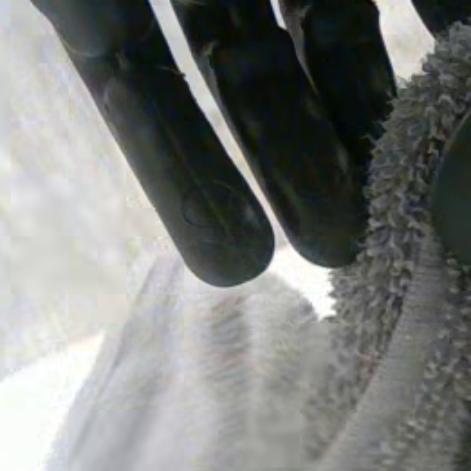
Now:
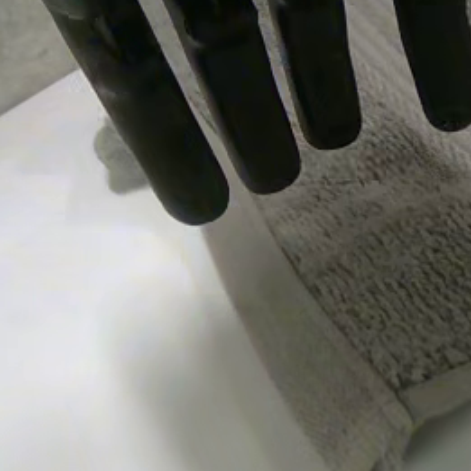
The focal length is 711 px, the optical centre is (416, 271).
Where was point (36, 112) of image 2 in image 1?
[9, 401]
